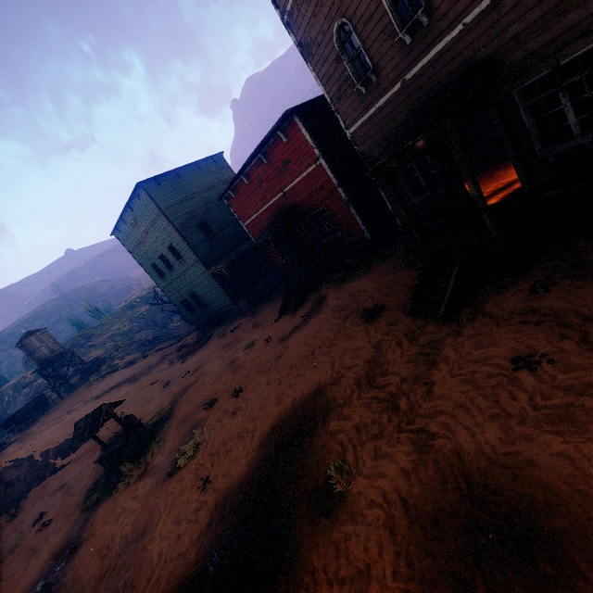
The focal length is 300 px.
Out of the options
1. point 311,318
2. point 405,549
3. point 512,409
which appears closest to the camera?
point 405,549

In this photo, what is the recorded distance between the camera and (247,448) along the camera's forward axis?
735 cm

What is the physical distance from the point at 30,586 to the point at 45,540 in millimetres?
2245

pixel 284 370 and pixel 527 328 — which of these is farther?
pixel 284 370

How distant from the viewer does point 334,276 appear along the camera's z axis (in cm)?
1450

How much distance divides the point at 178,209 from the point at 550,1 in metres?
20.3

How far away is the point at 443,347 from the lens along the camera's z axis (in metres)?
6.16

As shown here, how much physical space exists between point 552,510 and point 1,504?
23218 mm

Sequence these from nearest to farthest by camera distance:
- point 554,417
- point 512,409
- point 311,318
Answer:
point 554,417 → point 512,409 → point 311,318

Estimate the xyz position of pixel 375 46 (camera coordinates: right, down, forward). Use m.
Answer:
(2.10, -6.62, 7.86)

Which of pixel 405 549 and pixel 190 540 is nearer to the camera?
pixel 405 549

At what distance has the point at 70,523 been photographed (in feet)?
33.0

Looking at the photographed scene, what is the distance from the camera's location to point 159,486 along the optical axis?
8.35 m

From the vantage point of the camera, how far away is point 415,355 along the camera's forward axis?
652 cm

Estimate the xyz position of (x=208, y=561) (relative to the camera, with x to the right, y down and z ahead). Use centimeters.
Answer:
(-155, 468, 525)

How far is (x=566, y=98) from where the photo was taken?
5617 millimetres

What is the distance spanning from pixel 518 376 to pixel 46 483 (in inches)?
851

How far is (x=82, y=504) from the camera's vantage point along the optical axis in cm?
1079

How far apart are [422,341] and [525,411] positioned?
8.91ft

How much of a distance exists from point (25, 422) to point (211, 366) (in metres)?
22.2

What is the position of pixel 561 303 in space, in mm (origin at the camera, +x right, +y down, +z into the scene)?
(4728, 124, 5281)

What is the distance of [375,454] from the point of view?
5023mm
